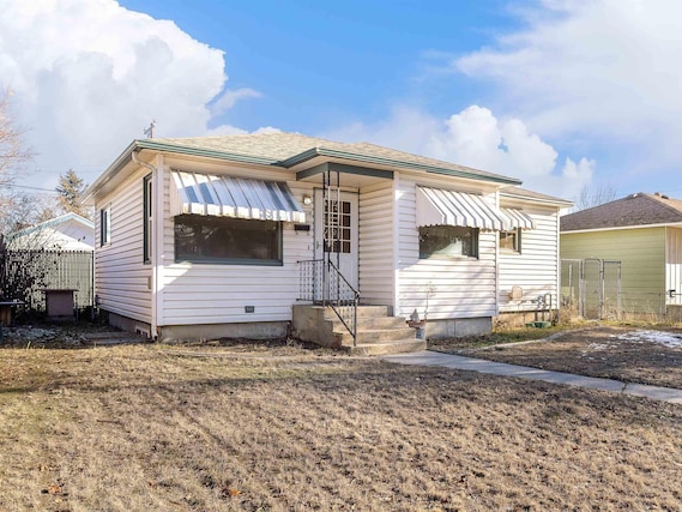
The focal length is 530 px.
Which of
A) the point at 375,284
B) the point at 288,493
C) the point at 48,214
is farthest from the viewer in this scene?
the point at 48,214

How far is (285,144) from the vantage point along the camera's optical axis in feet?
37.9

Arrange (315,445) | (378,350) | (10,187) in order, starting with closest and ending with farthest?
1. (315,445)
2. (378,350)
3. (10,187)

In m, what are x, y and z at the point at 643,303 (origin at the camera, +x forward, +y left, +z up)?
(16.82, -9.64, -1.53)

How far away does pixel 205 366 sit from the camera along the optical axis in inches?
277

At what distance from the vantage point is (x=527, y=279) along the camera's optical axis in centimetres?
1372

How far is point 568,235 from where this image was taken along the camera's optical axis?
1911cm

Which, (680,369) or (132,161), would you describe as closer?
(680,369)

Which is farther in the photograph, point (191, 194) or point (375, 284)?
point (375, 284)

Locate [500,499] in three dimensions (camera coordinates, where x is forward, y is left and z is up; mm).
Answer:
(2995, -901, -1375)

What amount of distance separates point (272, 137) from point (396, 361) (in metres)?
6.60

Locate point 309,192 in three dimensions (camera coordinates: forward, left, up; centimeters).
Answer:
(1032, 60, 123)

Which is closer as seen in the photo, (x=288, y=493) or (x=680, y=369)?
(x=288, y=493)

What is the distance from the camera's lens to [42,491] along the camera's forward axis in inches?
119

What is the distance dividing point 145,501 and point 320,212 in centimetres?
786

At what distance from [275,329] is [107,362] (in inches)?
130

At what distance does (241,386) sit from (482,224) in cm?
627

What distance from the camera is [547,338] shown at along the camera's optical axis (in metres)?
10.5

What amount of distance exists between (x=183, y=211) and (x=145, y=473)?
219 inches

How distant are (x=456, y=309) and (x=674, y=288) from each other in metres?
9.83

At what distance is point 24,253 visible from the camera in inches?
557

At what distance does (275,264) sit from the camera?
32.4ft

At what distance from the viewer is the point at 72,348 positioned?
8.76 metres
